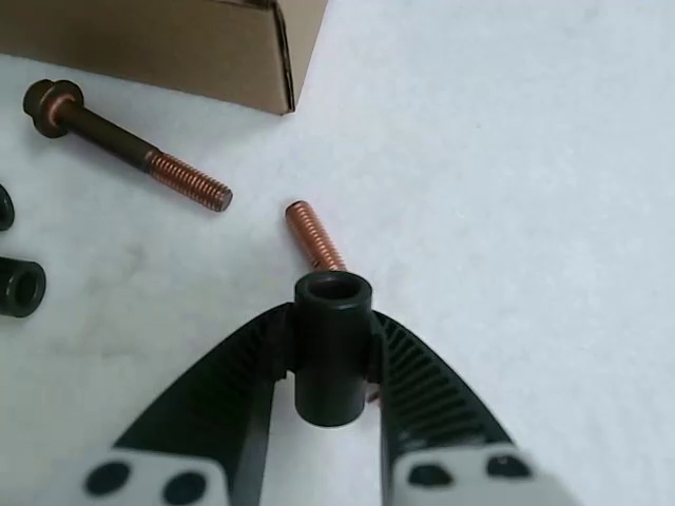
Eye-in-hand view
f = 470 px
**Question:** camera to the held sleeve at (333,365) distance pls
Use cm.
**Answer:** 12.1 centimeters, roughly.

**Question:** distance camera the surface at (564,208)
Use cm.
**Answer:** Estimated at 16.7 centimeters.

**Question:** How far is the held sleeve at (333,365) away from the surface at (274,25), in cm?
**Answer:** Roughly 9.2 centimeters in a straight line.

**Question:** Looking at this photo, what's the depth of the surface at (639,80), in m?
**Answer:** Depth: 0.181 meters.

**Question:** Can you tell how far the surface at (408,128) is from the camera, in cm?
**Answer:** 17.3 centimeters.

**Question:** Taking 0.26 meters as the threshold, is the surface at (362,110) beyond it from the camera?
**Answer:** No

